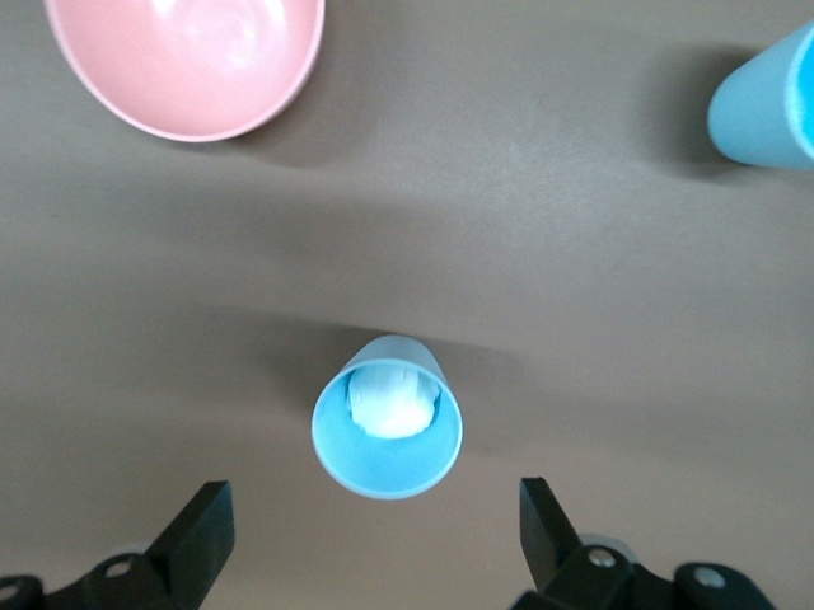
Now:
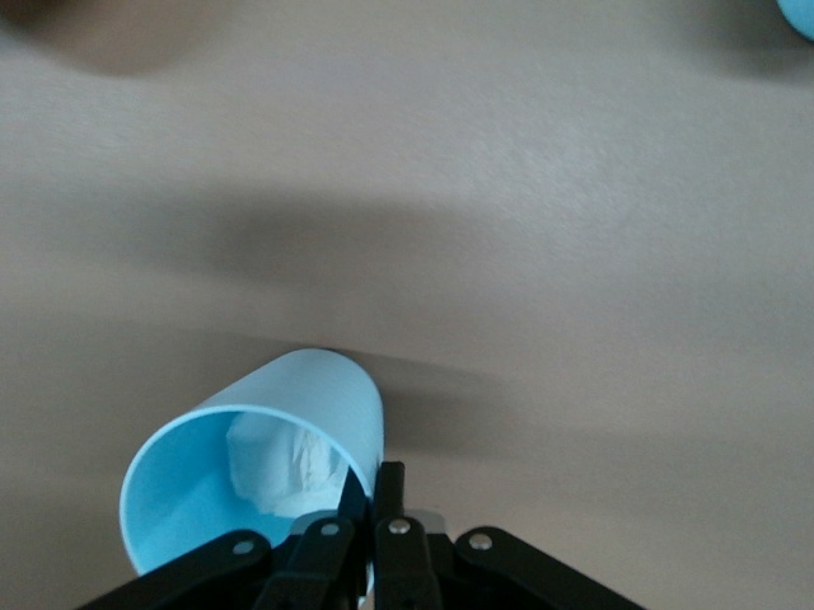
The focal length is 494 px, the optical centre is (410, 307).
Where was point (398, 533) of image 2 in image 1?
on the gripper
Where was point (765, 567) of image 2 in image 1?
[703, 488]
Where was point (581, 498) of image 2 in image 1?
[585, 442]
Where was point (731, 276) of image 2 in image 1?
[684, 300]
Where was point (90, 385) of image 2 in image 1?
[262, 364]
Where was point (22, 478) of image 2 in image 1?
[210, 426]
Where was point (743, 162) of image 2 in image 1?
[691, 229]
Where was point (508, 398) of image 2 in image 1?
[539, 376]
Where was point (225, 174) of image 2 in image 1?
[363, 230]
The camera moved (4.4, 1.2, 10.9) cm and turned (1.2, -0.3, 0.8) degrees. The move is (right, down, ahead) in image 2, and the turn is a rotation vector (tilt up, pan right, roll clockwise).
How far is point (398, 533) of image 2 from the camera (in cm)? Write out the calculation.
Match in image 1: it moves with the camera, so can't triangulate
Depth by eye ≈ 11.4 cm
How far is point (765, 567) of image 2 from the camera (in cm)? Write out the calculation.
Match in image 1: (703, 488)
Lens distortion: small
Without the rotation = (703, 488) rotated by (-1.2, 0.3, -0.8) degrees = (711, 496)
Shift in y = 496 − 567 = -71 px
Pixels from centre = 496 − 307 = 189 px
Depth = (focal length × move down − pixels from centre × move ahead) / shift = (494 × 1.2 − 189 × 10.9) / (-71) = (592.8 − 2060.1) / (-71) = -1467.3 / (-71) = 20.7 cm
